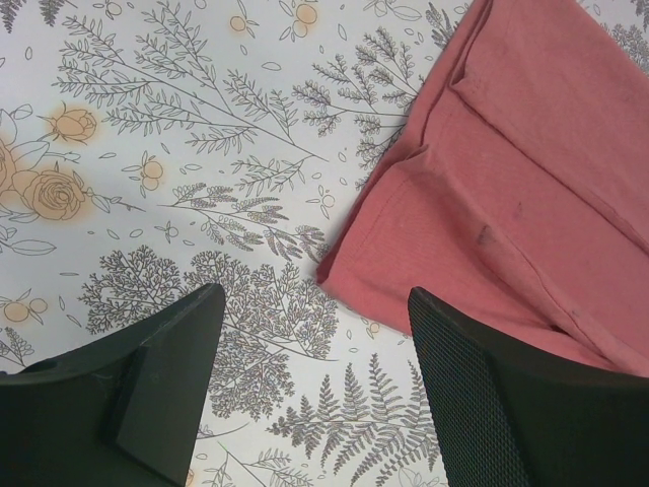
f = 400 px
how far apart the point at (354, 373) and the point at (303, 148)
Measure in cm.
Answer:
Around 15.7cm.
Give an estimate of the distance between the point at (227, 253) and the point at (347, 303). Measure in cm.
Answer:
Around 8.3cm.
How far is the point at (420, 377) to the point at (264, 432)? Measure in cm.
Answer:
Around 11.9cm.
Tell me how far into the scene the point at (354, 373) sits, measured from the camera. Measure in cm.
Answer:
Around 27.8cm.
